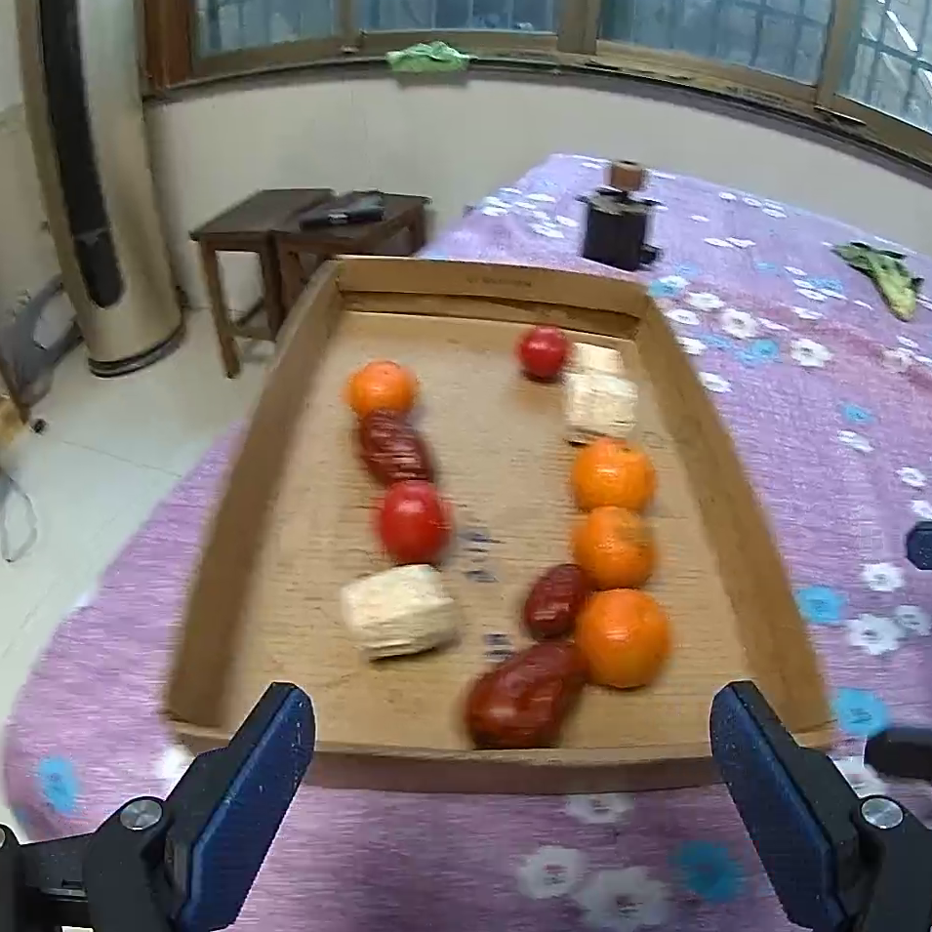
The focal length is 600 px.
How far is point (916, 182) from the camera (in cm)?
103.1
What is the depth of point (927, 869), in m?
0.056
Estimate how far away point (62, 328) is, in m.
1.615
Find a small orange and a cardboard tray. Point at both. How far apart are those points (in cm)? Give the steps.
Small orange: at (625, 634), depth ~ 19.0 cm
Cardboard tray: at (288, 533), depth ~ 23.4 cm
Offset in the image plane ~ 13.1 cm
Depth offset = 23.4 - 19.0 = 4.4 cm
Straight-line distance = sqrt(offset in the image plane**2 + depth offset**2) = sqrt(13.1**2 + 4.4**2) = 13.8 cm
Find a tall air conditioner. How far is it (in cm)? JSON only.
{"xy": [126, 233], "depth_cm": 138.4}
